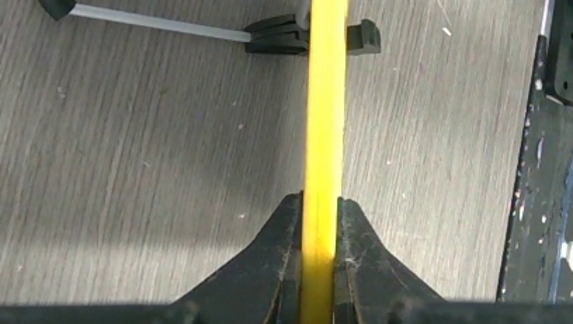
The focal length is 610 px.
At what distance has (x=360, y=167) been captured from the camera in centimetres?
34.7

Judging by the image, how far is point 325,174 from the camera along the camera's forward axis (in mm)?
105

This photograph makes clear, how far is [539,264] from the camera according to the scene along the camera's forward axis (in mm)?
447

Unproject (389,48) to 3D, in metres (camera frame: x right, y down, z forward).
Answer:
(0.062, -0.068, 0.358)

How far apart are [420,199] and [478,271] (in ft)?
0.252

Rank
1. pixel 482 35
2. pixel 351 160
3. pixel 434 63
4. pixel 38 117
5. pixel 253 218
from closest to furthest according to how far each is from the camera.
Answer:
pixel 38 117 < pixel 253 218 < pixel 351 160 < pixel 434 63 < pixel 482 35

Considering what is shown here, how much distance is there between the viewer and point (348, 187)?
343mm

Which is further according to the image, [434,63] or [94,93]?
[434,63]

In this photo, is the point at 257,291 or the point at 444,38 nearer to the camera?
the point at 257,291

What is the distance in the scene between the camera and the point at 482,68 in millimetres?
406

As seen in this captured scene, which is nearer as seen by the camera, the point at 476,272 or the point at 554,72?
the point at 476,272

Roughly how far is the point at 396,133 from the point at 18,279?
0.709 feet

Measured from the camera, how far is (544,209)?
0.449m

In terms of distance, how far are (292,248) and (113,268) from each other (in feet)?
0.598

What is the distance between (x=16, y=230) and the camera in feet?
0.814

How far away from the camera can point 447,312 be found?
3.4 centimetres

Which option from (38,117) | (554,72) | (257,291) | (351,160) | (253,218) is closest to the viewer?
(257,291)

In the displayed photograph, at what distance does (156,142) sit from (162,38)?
0.047 m

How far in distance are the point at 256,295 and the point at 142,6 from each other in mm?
216

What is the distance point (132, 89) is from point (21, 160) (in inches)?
2.15

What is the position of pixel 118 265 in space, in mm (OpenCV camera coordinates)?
(-72, 45, 271)

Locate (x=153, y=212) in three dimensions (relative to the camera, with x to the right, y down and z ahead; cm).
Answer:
(-5.9, 2.3, 28.0)

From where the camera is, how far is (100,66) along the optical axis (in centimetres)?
26.4
